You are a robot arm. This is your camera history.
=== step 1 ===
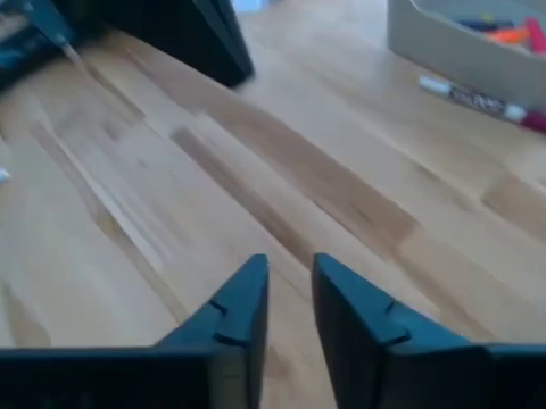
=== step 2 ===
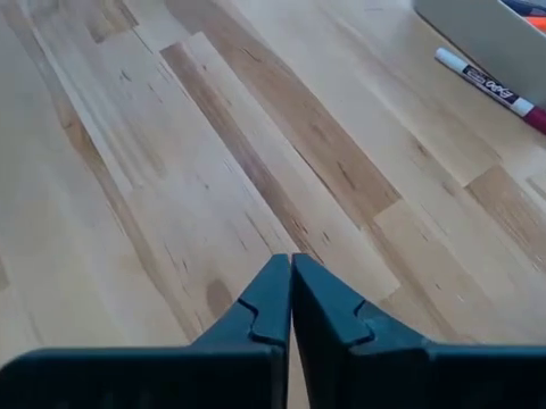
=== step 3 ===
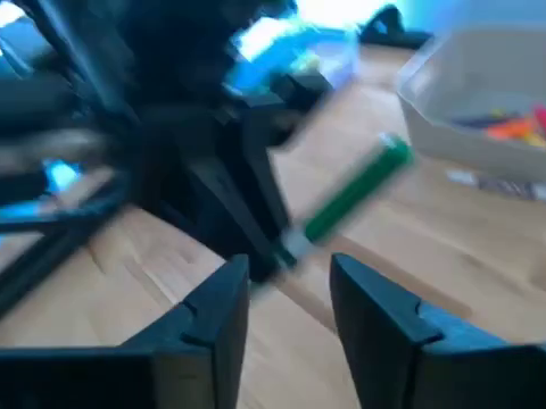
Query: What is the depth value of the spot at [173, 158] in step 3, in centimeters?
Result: 14.9cm
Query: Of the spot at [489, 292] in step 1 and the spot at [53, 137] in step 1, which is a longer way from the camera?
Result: The spot at [53, 137] in step 1
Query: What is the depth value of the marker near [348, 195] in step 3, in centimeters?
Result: 11.7cm
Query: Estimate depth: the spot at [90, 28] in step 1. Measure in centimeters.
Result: 45.5cm
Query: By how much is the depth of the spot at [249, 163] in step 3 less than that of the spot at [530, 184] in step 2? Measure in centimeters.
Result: 12.5cm
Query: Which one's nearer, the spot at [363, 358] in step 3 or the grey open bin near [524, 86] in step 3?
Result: The spot at [363, 358] in step 3
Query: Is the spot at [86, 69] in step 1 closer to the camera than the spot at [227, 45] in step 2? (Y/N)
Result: N
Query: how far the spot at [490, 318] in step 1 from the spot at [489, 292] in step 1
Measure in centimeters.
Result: 1.8cm
